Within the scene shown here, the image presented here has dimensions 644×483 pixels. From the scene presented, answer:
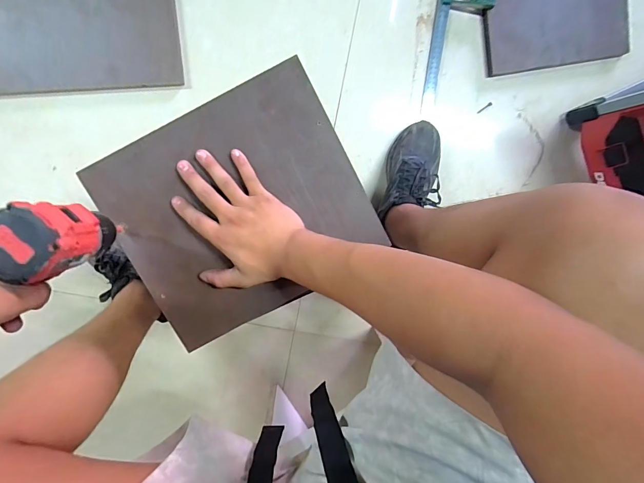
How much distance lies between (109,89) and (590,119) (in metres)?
0.959

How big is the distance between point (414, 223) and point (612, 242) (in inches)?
12.66

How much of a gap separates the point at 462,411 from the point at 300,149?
0.329m

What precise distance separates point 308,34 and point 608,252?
27.36 inches

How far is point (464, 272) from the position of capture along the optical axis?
0.249 meters

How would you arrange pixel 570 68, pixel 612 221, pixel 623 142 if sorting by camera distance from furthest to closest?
pixel 570 68 → pixel 623 142 → pixel 612 221

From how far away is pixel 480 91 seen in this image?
756 millimetres

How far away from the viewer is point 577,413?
0.163 m

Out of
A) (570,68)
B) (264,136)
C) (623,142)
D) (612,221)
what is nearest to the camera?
(612,221)

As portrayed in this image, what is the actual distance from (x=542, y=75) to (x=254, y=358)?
888 mm

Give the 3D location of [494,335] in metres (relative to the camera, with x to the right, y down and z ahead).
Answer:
(0.099, 0.054, 0.206)

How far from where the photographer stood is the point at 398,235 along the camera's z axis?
65.1 centimetres

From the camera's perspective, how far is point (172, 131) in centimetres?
42.8

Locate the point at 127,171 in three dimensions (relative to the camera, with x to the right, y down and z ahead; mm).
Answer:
(-234, -85, 432)

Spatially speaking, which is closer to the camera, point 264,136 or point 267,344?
point 264,136

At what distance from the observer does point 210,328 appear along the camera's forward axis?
0.465 meters

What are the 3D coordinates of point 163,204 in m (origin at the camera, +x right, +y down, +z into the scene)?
(-0.194, -0.046, 0.439)

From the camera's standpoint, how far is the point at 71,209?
0.316 metres

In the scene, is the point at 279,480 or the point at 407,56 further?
the point at 407,56

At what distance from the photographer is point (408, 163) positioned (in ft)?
2.300

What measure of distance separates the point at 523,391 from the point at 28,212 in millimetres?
355

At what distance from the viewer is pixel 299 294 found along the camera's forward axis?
0.465 meters

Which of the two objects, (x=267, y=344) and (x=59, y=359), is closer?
(x=59, y=359)
